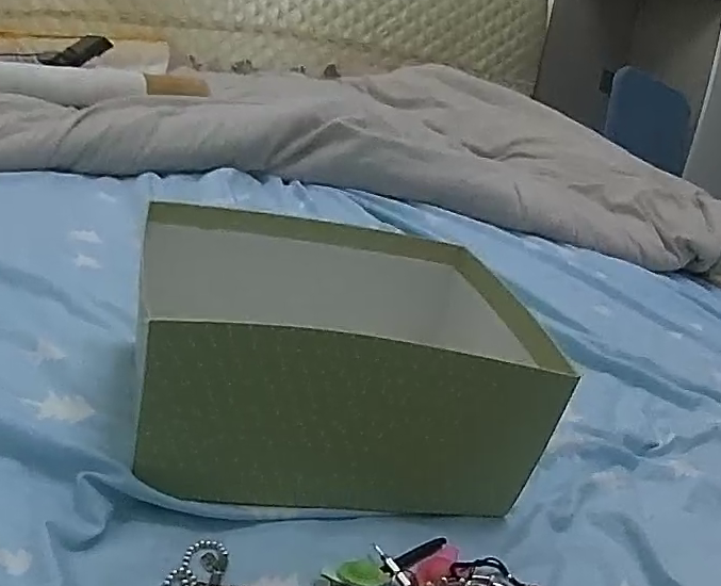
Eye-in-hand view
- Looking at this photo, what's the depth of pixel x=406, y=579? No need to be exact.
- About 13 in.
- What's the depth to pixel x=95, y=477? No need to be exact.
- About 12 in.
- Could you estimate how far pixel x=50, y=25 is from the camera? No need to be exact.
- About 63 in.
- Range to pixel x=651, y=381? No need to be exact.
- About 25 in.
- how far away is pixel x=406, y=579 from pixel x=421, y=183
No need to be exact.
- About 27 in.
